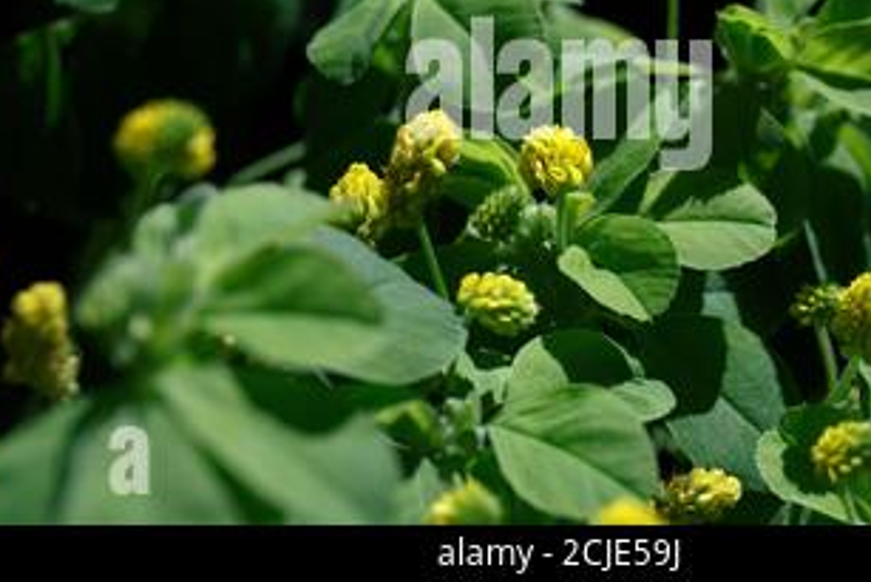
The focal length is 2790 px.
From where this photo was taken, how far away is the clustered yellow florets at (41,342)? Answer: Approx. 16.6 cm
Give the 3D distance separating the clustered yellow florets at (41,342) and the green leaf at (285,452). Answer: Approx. 2.2 cm
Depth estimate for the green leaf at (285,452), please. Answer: Approx. 15.1 cm
